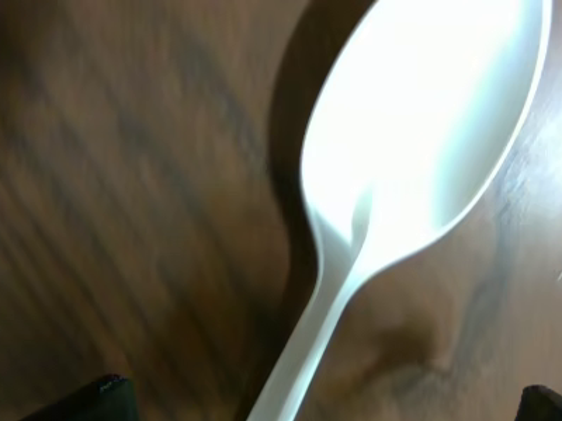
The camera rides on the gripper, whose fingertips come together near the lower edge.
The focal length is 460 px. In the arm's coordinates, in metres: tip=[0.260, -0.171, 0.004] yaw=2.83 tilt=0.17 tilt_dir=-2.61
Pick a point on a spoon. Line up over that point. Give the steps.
Spoon: at (426, 97)
Going straight down, the gripper lands at: (315, 377)
Gap right in the picture: about 0.022 m
Gap up in the picture: about 0.064 m
Picture right, in the arm's axes = (cos(yaw), sin(yaw)) = (cos(2.83), sin(2.83)) = (-0.952, 0.307)
Picture up, in the arm's axes = (-sin(yaw), cos(yaw)) = (-0.307, -0.952)
Move = gap right * picture right + gap up * picture up = 0.022 * (-0.952, 0.307) + 0.064 * (-0.307, -0.952) = (-0.041, -0.054) m
Goal = tip + move = (0.260, -0.171) + (-0.041, -0.054) = (0.219, -0.225) m
Distance to move = sqrt((-0.041)^2 + (-0.054)^2) = 0.068 m
Already lined up (within 0.02 m)? 0.068 >= 0.02, so no
